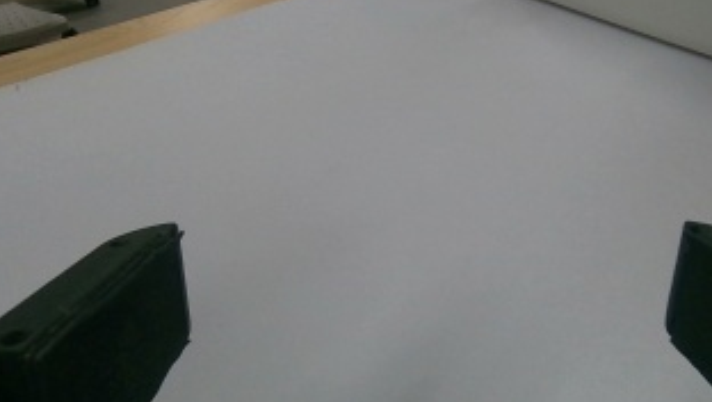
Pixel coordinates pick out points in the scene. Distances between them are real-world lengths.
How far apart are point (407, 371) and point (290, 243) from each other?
3.09 inches

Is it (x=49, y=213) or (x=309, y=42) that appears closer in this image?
(x=49, y=213)

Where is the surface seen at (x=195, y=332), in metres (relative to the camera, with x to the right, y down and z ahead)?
(-0.061, 0.050, 0.189)

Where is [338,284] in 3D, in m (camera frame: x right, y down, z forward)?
(-0.007, 0.034, 0.205)

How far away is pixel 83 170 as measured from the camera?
262 mm

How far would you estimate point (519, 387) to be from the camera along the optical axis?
0.558 ft

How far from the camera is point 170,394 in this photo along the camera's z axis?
17.1cm

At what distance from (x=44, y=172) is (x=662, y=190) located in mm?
317

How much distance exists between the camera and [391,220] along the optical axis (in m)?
0.23

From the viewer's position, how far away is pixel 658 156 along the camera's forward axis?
265 mm

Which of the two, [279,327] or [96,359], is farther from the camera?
[279,327]

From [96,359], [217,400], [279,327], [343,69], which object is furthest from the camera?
[343,69]

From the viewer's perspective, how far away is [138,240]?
0.274 feet

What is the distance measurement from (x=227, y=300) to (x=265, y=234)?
0.04m

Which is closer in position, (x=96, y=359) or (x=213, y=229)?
(x=96, y=359)

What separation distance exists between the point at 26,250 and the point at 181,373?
10.2 centimetres

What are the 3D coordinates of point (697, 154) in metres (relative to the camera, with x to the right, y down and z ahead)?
(0.188, -0.026, 0.265)

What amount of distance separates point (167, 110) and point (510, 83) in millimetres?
216

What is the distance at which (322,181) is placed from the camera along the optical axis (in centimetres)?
25.3

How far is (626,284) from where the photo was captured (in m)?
0.20

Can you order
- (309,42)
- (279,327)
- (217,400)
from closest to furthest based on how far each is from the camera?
(217,400)
(279,327)
(309,42)

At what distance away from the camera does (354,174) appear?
10.09 inches
